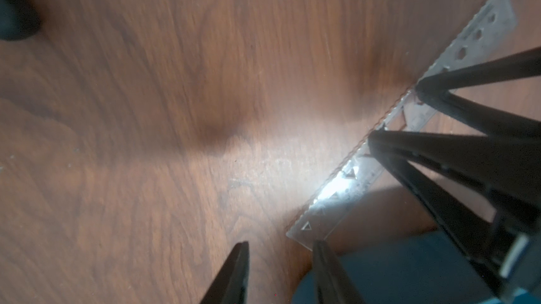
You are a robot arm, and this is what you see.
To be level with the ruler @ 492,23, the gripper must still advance 0.098m.
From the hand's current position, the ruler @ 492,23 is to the right.
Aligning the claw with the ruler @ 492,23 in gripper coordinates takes 0.144m to the right and 0.081m up.
